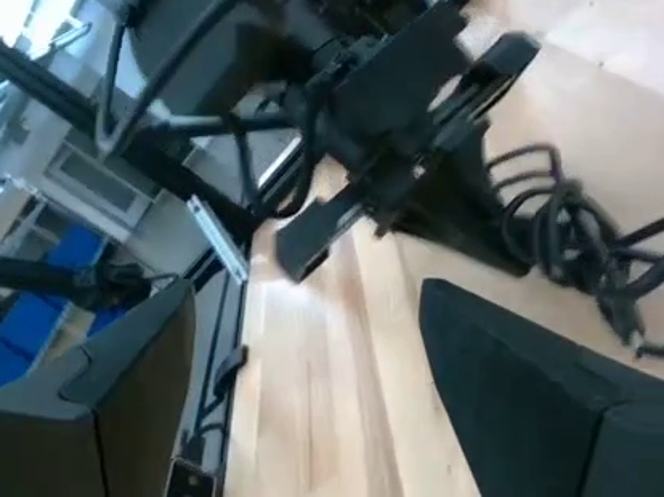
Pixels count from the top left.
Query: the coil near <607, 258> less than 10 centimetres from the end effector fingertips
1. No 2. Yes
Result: 1
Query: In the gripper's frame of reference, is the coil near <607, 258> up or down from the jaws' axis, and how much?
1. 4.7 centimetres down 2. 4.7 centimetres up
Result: 1
